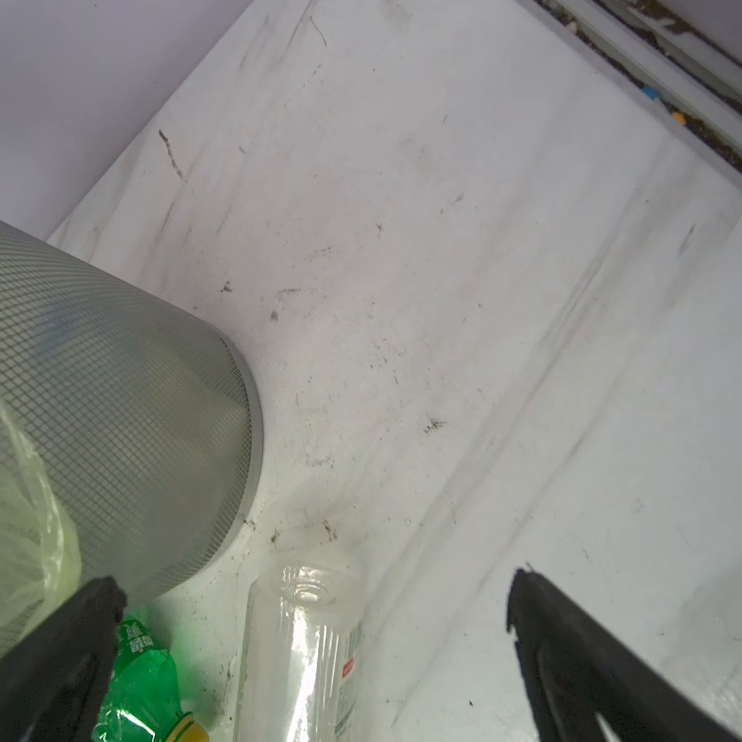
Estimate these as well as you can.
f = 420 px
### Please give the three-axis offset from the jaws to the green bottle.
The move is 0.113 metres to the left, 0.230 metres down and 0.085 metres forward.

